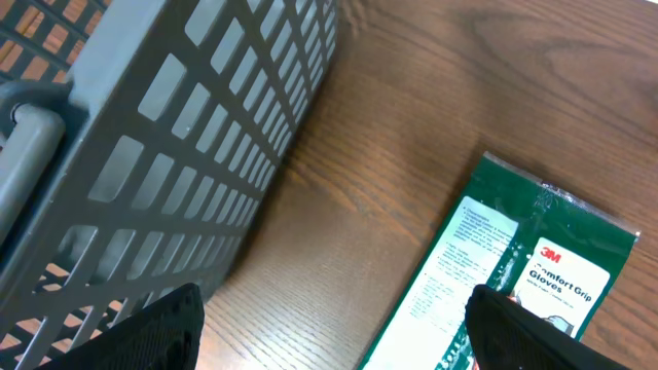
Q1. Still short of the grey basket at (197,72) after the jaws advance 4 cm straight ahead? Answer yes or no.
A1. Yes.

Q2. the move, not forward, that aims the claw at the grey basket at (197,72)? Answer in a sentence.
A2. To aim the arm at the grey basket at (197,72), jog it 6.1 cm left and 5.2 cm up.

